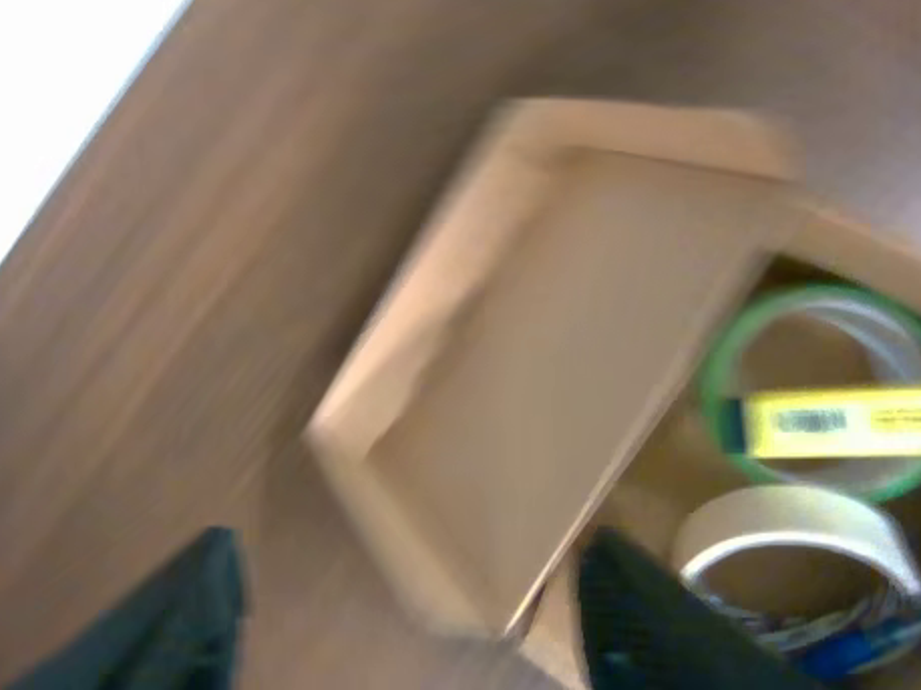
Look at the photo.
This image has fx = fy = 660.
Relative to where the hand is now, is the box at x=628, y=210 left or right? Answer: Right.
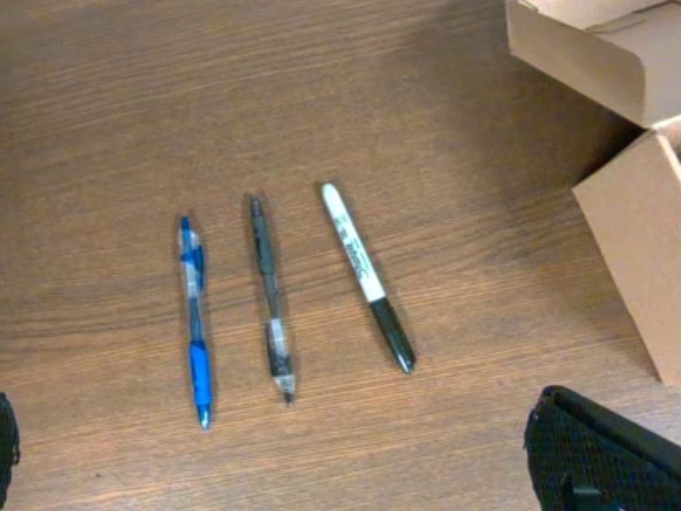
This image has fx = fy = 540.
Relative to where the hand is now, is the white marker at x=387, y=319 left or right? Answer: Right.
